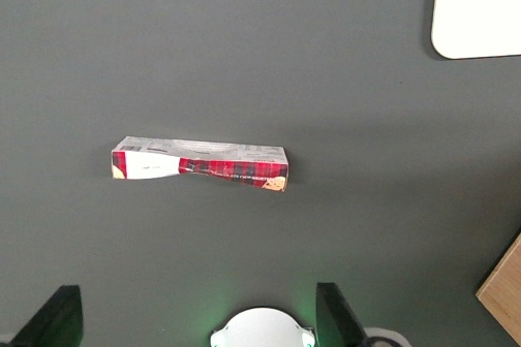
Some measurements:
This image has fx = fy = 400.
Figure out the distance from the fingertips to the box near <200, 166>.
Roughly 0.368 m
